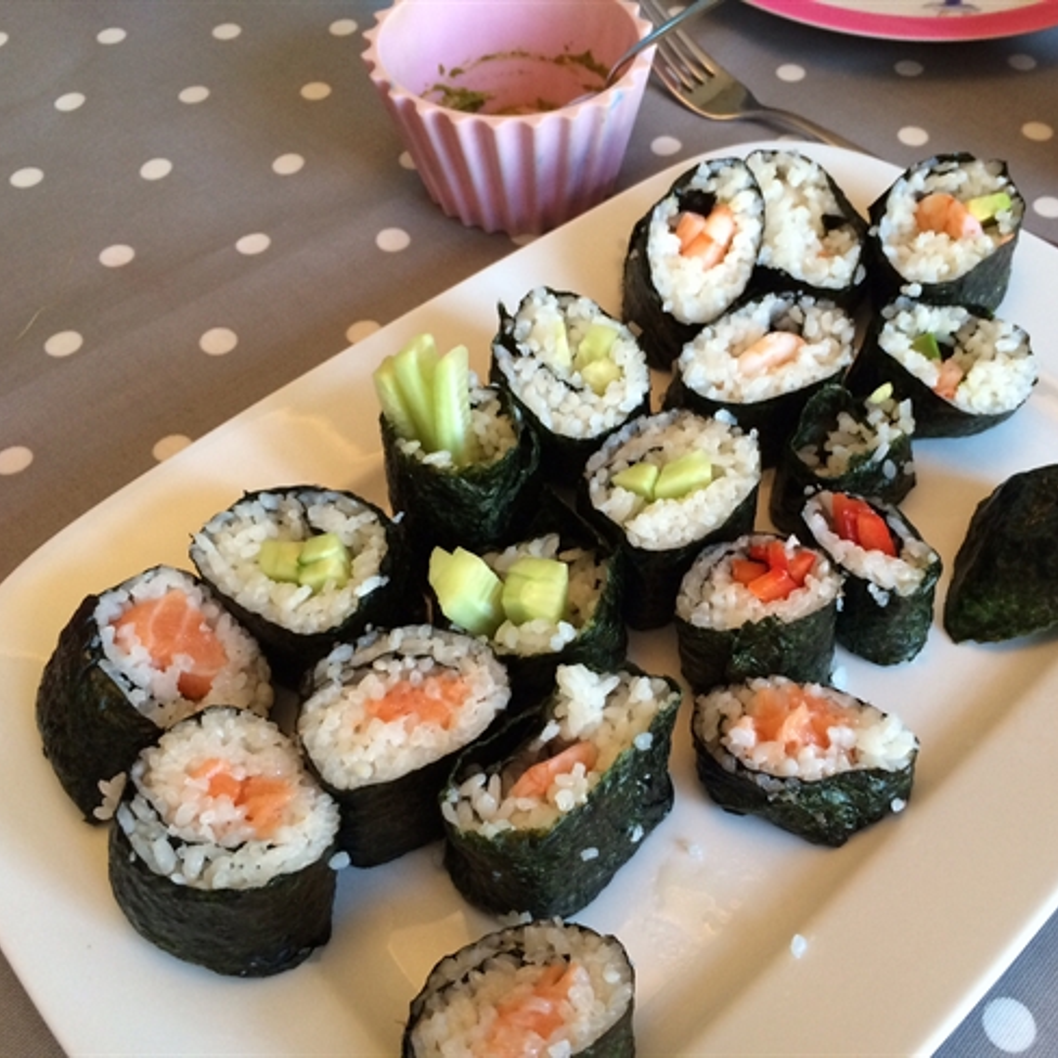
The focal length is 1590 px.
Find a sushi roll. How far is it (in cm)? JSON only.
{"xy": [226, 846], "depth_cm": 28.2}
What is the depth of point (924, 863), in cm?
29.6
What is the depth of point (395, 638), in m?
0.311
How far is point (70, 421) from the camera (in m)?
0.379
